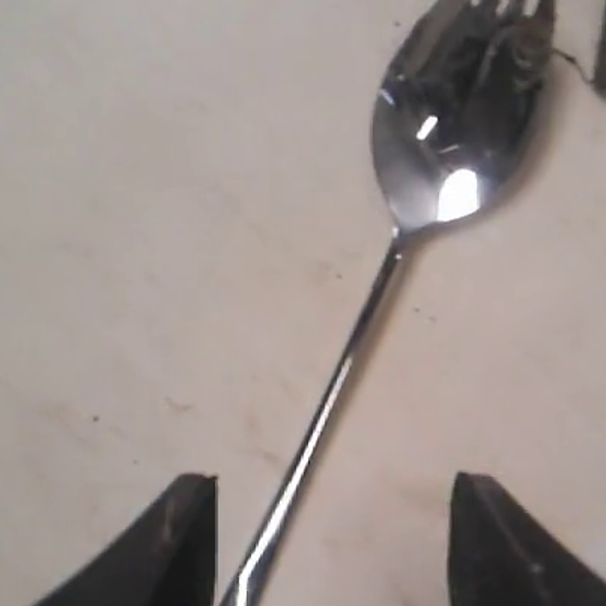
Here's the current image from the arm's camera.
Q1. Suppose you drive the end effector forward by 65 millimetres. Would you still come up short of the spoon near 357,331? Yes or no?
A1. yes

